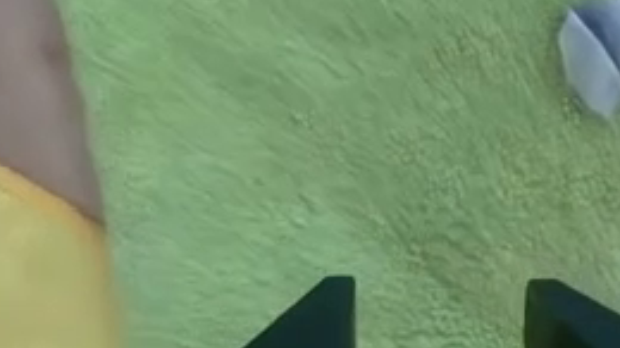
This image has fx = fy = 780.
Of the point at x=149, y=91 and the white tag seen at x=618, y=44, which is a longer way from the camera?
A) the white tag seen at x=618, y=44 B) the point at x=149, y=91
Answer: B
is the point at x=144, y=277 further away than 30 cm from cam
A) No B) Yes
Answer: A
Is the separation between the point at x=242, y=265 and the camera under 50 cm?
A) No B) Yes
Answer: B
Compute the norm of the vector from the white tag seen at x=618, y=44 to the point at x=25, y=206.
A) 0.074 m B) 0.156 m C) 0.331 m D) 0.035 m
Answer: B
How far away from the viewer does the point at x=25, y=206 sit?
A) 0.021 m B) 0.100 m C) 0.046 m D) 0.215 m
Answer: D
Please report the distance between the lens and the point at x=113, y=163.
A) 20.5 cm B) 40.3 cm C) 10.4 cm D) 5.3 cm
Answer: A
